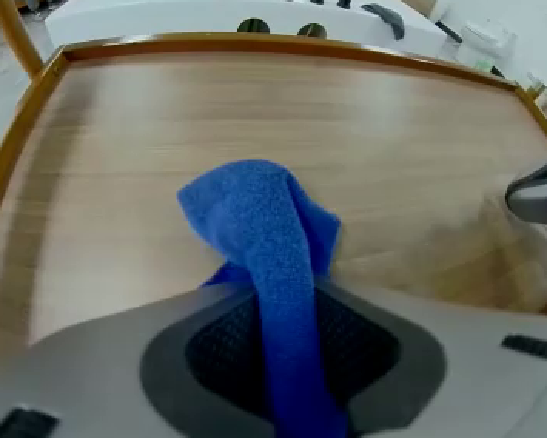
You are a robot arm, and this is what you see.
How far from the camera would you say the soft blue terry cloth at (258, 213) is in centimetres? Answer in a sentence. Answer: It's about 9.9 cm away.
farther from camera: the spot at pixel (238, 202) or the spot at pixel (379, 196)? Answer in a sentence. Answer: The spot at pixel (379, 196) is further.
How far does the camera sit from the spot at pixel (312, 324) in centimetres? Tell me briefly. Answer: Approximately 9.0 cm.
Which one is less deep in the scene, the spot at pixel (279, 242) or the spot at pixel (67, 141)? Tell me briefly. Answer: Looks like the spot at pixel (279, 242).
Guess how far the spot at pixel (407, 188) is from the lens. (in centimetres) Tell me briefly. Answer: Depth: 15.2 cm.
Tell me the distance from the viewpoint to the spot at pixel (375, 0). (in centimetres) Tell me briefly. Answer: Approximately 64.1 cm.
